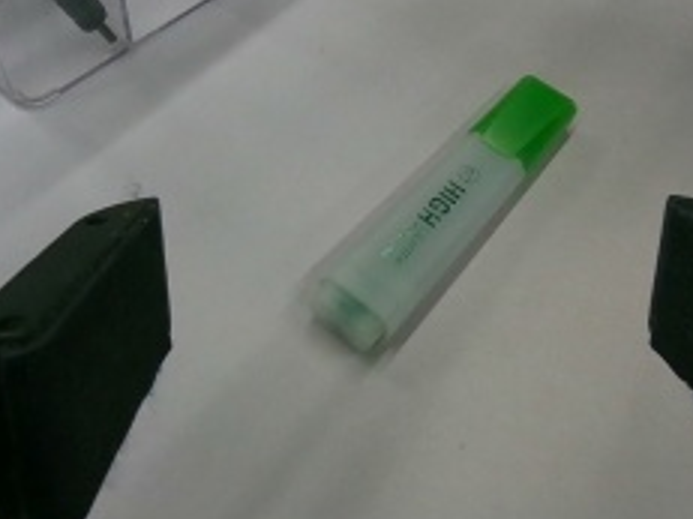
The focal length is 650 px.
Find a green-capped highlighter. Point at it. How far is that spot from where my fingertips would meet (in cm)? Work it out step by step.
Where the fingertips would meet: pixel (415, 229), depth: about 11.4 cm
Green-capped highlighter: pixel (379, 280), depth: about 17.6 cm
Forward = object depth - fingertip depth = 17.6 - 11.4 = 6.2 cm
Right of the fingertips: about -0.4 cm
Down from the fingertips: about 1.8 cm
Straight-line distance = sqrt(forward^2 + right^2 + down^2) = sqrt(6.2^2 + (-0.4)^2 + 1.8^2) = 6.5 cm
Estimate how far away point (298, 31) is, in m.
0.253
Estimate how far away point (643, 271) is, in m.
0.208
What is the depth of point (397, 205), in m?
0.196
